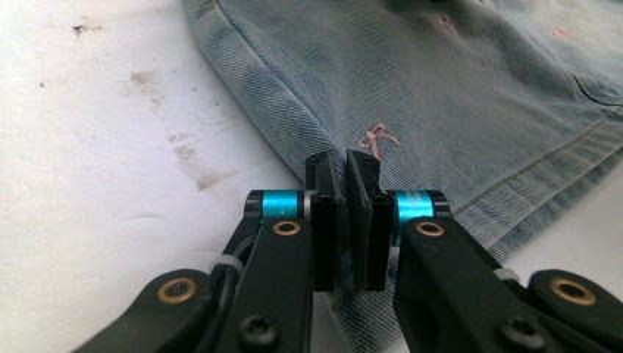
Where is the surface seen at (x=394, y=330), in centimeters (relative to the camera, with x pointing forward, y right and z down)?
(8.9, 2.3, 4.3)

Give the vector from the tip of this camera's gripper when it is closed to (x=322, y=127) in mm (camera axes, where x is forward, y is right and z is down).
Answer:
(2, -6, -25)

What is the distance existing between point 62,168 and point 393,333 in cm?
12.9

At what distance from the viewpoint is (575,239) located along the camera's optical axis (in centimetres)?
13.6

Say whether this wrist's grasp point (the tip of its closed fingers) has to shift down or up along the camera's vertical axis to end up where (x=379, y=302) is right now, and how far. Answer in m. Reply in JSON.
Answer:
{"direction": "down", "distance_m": 0.029}

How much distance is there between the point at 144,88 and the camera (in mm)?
147

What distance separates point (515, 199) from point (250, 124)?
118 mm

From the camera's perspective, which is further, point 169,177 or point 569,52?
point 569,52

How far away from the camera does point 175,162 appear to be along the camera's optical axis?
127 millimetres

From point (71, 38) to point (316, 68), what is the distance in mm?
124

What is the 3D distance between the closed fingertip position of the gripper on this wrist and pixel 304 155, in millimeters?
19

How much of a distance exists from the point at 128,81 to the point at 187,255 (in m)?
0.093

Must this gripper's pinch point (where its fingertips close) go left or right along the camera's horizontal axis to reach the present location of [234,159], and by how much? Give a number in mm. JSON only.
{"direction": "left", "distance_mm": 42}

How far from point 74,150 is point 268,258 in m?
0.107

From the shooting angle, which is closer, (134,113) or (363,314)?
(363,314)

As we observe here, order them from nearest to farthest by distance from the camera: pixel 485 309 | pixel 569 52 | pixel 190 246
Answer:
pixel 485 309 < pixel 190 246 < pixel 569 52

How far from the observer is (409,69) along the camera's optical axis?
0.173 meters

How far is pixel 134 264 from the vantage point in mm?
103

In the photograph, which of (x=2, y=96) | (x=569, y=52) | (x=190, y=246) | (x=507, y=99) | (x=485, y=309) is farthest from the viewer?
(x=569, y=52)

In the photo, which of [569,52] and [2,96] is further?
[569,52]

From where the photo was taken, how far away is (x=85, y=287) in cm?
9.7

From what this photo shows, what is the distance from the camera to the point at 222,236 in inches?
4.45

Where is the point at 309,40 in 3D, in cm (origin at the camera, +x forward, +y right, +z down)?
(16.5, -0.1, -7.0)

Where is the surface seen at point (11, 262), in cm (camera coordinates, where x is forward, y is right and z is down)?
(9.8, -9.3, 2.7)

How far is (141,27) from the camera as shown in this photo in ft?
0.567

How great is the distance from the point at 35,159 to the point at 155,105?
4.8 cm

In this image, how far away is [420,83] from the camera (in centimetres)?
17.1
